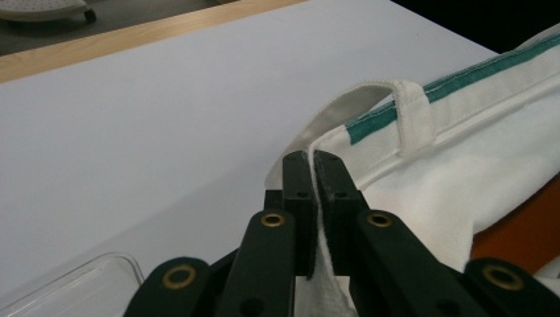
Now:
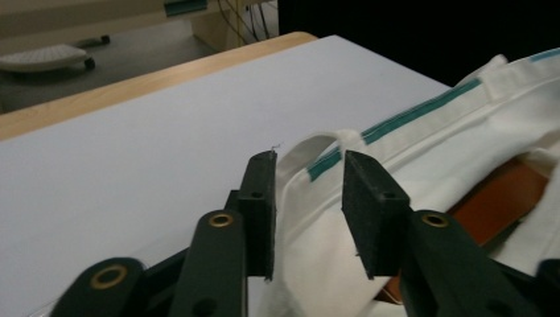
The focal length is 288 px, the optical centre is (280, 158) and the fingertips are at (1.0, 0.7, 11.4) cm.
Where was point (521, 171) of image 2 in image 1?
out of view
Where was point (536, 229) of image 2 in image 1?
out of view
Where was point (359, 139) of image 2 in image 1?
[421, 94]
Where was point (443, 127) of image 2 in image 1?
[523, 89]
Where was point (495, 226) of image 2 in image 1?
out of view
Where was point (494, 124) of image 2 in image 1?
out of view
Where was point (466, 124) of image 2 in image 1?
[549, 89]
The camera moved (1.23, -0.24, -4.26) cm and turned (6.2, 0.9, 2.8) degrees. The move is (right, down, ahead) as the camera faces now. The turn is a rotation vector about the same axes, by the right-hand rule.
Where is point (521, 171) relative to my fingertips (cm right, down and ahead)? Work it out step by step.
Same point in image 1: out of view, so can't triangulate
Estimated depth ≈ 24.0 cm
Right of the camera ≈ 20.3 cm
Down from the camera ≈ 1.1 cm
Offset = (right, down, depth) - fingertips = (20.3, 1.1, 24.0) - (1.0, 0.7, 11.4) = (19.3, 0.4, 12.6) cm
Would the fingertips close on that exact spot? no
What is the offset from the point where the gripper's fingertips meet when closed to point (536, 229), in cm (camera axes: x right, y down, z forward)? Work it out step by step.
Same point in image 1: out of view, so can't triangulate
Estimated depth ≈ 21.3 cm
Right of the camera ≈ 19.2 cm
Down from the camera ≈ 5.3 cm
Offset = (right, down, depth) - fingertips = (19.2, 5.3, 21.3) - (1.0, 0.7, 11.4) = (18.2, 4.6, 9.9) cm
Would the fingertips close on that exact spot? no
